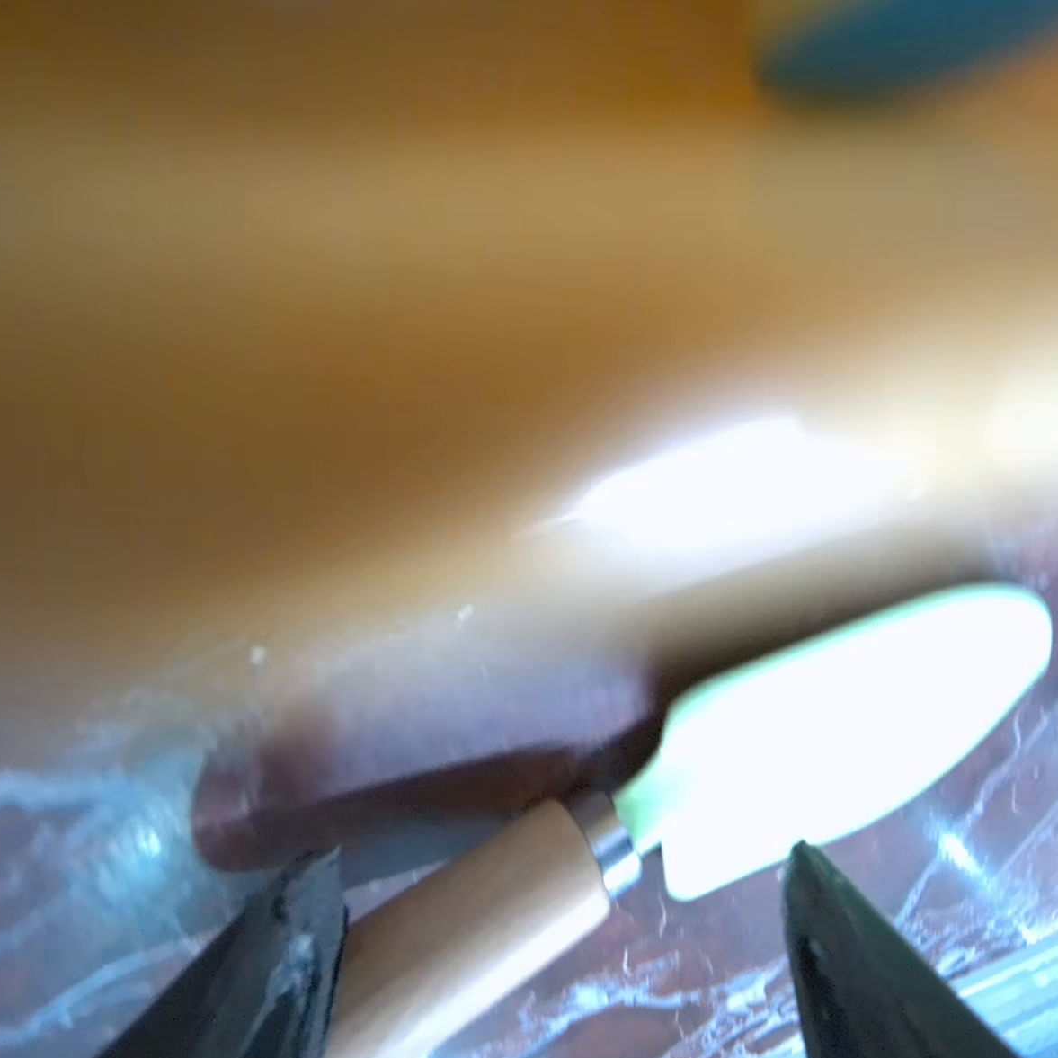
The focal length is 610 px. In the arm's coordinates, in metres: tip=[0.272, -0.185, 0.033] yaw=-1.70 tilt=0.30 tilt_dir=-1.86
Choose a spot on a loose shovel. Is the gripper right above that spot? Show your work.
Loose shovel: pixel (820, 739)
Where the gripper would land: (522, 756)
Offset right in the image ≈ 0.065 m
Offset up in the image ≈ -0.011 m (as if seen from straight overhead; perspective puts the point's pixel above the landing spot)
Image right, in the arm's axes = (cos(yaw), sin(yaw)) = (cos(-1.70), sin(-1.70)) = (-0.129, -0.992)
Image up, in the arm's axes = (-sin(yaw), cos(yaw)) = (0.992, -0.129)
Move = offset right × image right + offset up × image up = 0.065 × (-0.129, -0.992) + (-0.011) × (0.992, -0.129) = (-0.019, -0.063) m
Goal = tip + move = (0.272, -0.185) + (-0.019, -0.063) = (0.253, -0.248) m
Distance to move = √((-0.019)² + (-0.063)²) = 0.066 m
Lined up (within 0.02 m)? 0.066 ≥ 0.02, so no
